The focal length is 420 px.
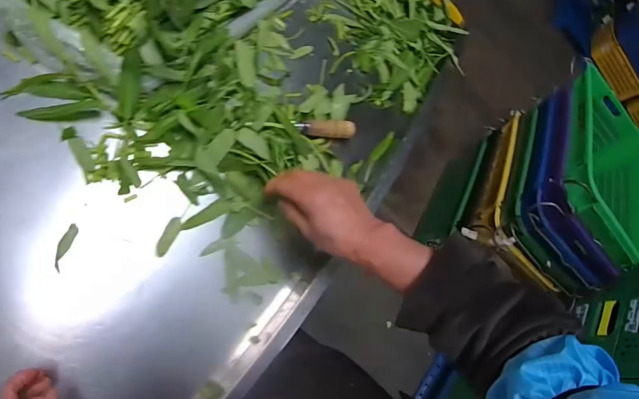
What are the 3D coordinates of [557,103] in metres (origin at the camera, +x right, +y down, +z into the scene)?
(0.922, -0.323, 1.371)

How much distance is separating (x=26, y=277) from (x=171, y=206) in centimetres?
21.0

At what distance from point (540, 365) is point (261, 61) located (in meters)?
0.550

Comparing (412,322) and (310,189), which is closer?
(412,322)

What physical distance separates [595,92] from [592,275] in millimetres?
731

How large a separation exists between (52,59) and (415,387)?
173.4 centimetres

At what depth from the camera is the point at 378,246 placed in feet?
1.465

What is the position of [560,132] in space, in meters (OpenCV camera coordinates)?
(0.833, -0.195, 1.238)

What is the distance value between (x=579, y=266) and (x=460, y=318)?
112.1 cm

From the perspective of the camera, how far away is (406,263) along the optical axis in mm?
439

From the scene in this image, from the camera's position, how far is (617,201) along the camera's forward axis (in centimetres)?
144.9

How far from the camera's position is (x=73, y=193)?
451 millimetres

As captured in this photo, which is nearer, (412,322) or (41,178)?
(412,322)

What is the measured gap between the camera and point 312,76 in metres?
0.672

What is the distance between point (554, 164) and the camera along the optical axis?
3.748ft

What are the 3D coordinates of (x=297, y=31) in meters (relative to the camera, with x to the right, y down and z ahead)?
(-0.032, -0.283, 0.664)

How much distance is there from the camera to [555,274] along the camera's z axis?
4.186ft

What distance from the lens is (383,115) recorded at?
72.3 cm

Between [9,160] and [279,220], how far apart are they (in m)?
0.375

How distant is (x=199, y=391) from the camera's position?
48.7 centimetres
